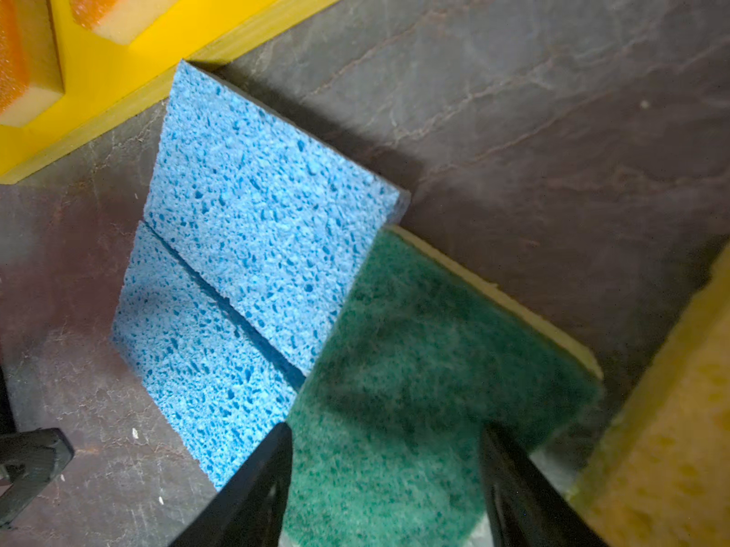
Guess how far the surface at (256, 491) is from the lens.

I'd estimate 0.073 m.

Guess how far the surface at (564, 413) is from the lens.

I'd estimate 0.076 m.

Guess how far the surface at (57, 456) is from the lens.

I'd estimate 0.141 m.

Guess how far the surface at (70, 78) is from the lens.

I'd estimate 0.184 m.

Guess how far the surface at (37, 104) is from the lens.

I'd estimate 0.193 m.

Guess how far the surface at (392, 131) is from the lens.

I'd estimate 0.107 m.

